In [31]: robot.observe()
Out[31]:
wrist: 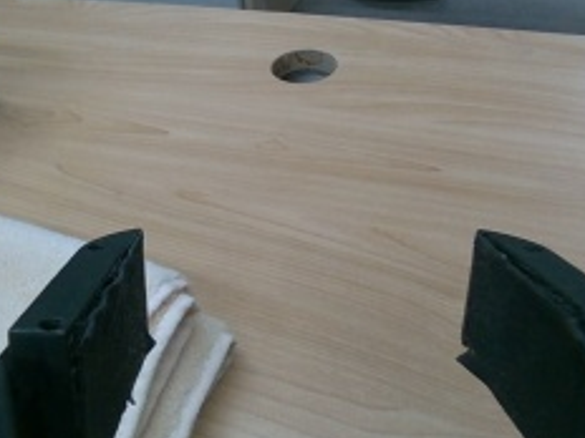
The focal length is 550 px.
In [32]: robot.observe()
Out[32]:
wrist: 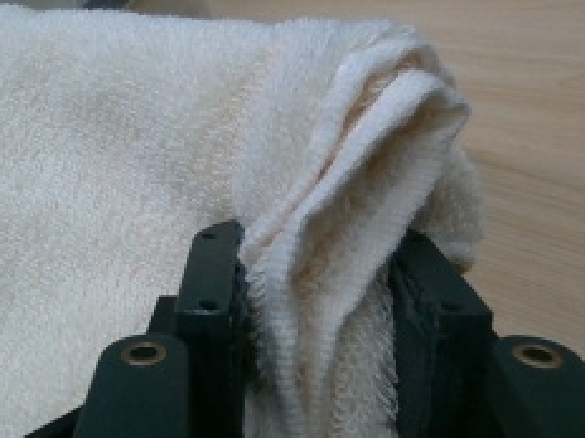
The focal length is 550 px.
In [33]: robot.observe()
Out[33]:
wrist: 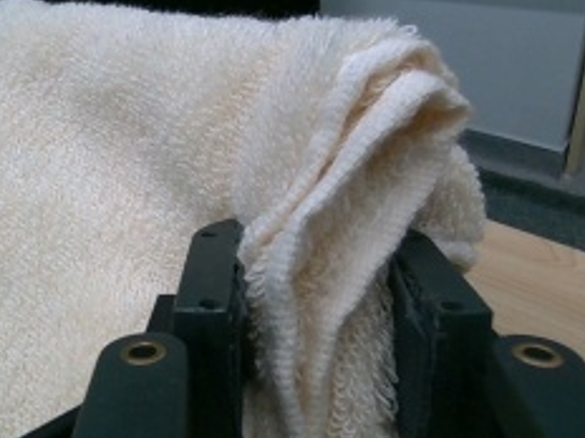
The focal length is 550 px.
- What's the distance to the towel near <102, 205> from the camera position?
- 104 millimeters
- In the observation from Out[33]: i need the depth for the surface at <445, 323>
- 73 millimeters
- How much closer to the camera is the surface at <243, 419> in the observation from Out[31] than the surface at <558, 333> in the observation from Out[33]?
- 149 millimeters
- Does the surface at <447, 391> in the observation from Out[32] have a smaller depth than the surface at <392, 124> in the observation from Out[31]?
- yes
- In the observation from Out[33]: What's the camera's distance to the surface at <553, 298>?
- 390 millimeters
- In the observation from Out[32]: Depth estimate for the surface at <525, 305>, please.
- 203 millimeters
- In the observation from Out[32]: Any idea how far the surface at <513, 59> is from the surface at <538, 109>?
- 41 millimeters
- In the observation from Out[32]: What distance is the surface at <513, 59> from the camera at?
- 287 millimeters
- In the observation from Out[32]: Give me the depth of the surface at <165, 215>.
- 91 millimeters
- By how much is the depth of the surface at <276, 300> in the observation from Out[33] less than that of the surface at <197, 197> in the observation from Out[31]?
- 238 millimeters
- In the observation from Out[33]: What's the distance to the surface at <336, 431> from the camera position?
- 82 millimeters
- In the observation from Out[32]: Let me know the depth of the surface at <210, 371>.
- 73 millimeters
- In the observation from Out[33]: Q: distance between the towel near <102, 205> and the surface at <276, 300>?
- 45 millimeters
